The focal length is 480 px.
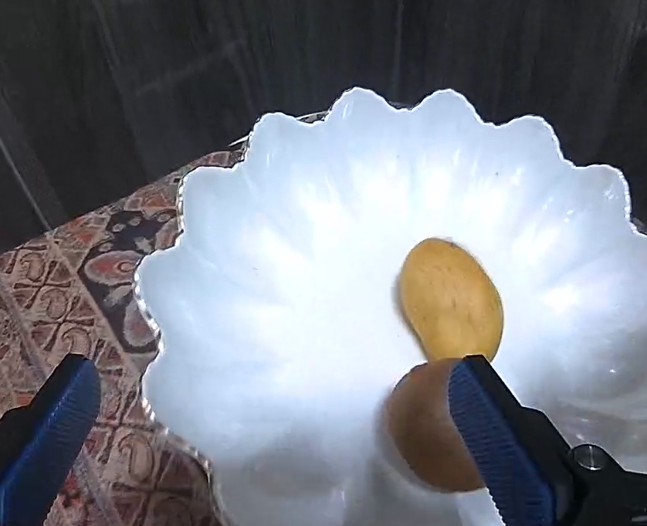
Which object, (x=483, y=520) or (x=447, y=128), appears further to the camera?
(x=447, y=128)

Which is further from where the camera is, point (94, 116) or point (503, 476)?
point (94, 116)

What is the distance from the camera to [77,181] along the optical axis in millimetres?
377

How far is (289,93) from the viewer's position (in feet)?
1.55

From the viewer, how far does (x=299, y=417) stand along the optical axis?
9.04 inches

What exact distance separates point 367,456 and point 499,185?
18.6cm

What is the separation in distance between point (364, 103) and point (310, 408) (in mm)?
187

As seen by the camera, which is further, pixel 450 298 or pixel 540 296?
pixel 540 296

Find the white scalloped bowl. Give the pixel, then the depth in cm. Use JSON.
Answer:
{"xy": [281, 247], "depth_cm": 27.6}

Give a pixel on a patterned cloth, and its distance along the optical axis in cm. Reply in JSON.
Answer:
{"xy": [31, 316], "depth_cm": 26.8}

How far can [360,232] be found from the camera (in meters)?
0.29

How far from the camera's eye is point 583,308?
254 mm

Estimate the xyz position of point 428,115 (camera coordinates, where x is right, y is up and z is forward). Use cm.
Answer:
(7.0, 9.5, 29.5)

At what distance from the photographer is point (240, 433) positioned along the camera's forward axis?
0.661ft

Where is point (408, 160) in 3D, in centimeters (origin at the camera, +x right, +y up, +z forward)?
(5.6, 6.5, 29.9)

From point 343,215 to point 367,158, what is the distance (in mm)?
40

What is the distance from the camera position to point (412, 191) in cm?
30.1

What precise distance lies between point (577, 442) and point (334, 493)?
125 mm

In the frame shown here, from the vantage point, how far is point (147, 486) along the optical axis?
211mm
